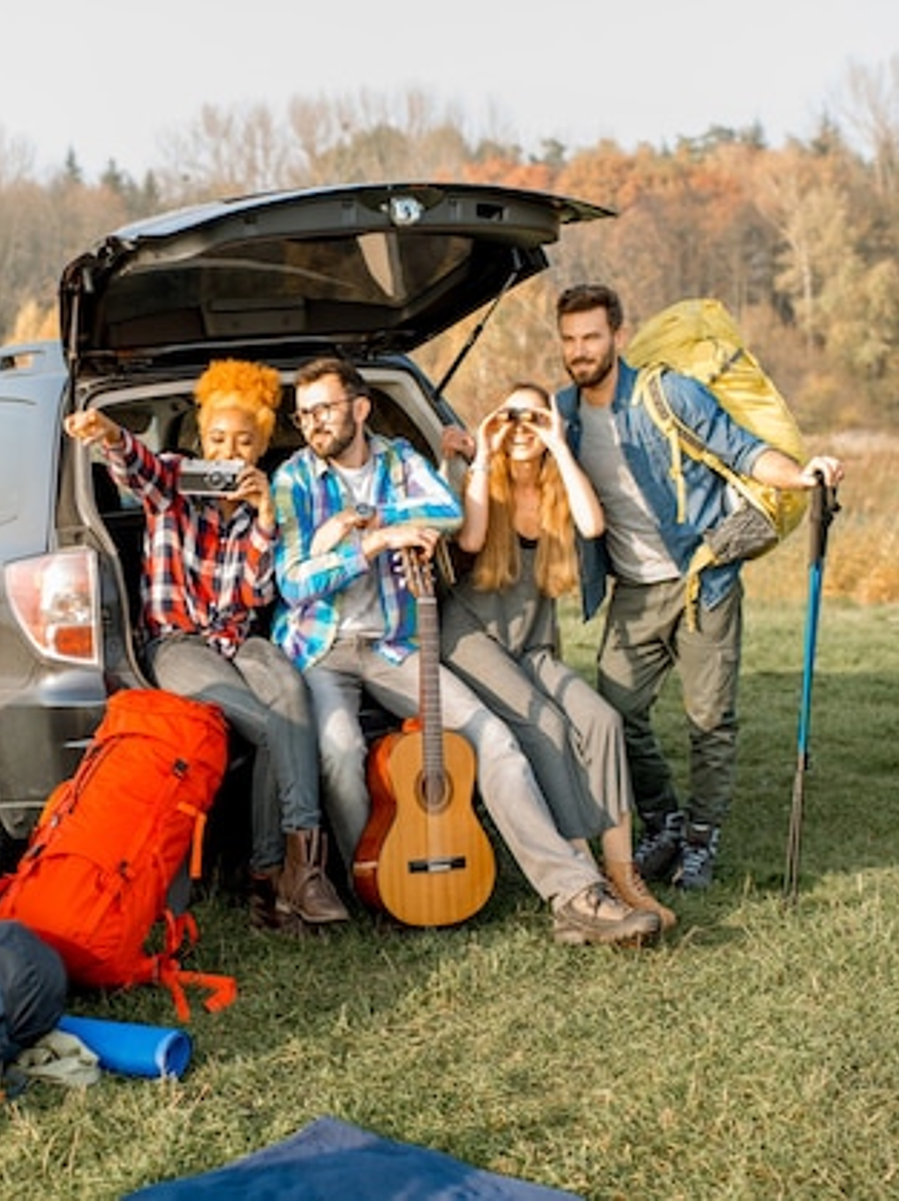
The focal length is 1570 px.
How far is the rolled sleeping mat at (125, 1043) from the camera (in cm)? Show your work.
Endpoints: (56, 1029), (193, 1046)
Actual size ≈ 31.9 cm
Apparent size = √((193 - 56)² + (1046 - 1029)²) = 138 px
Distance = focal length · actual size / apparent size = 1570 · 31.9 / 138 = 362.9 cm
